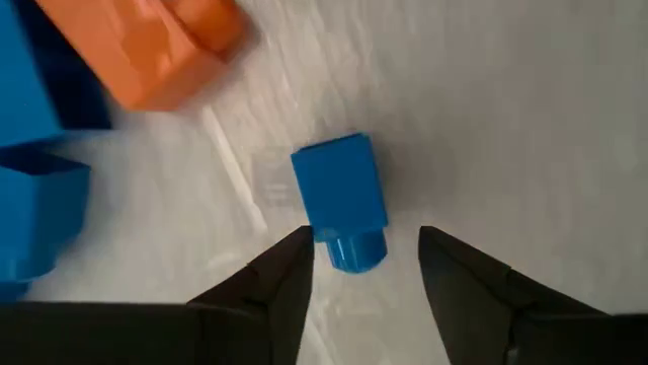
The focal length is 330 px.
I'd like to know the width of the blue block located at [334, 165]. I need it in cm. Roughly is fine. roughly 3 cm
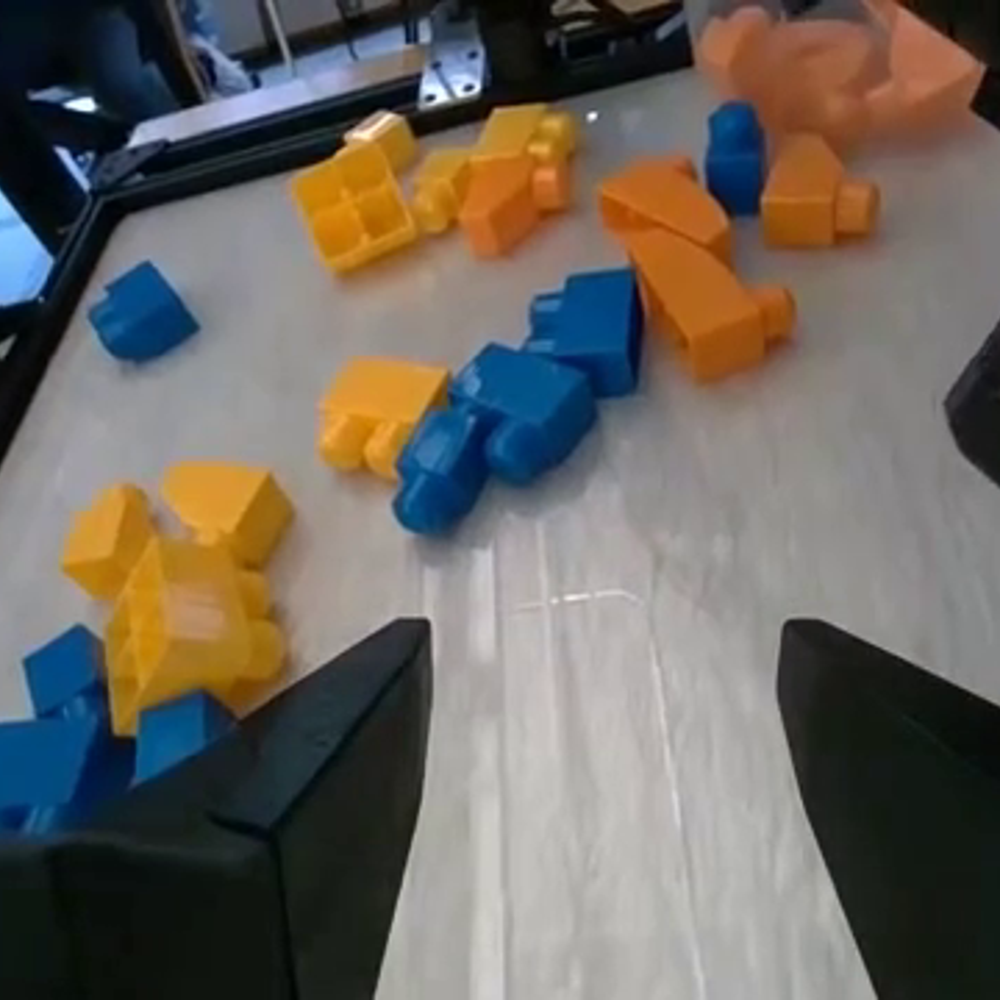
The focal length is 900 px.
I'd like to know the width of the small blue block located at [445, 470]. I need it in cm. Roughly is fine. roughly 4 cm
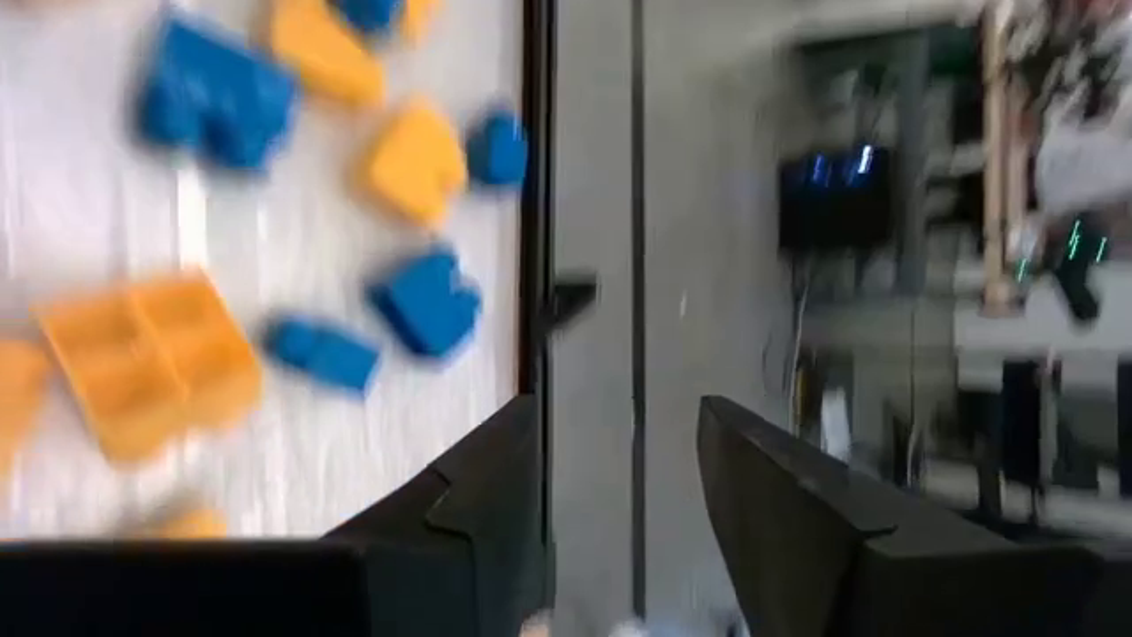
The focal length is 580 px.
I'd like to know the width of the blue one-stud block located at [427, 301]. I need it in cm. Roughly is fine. roughly 6 cm
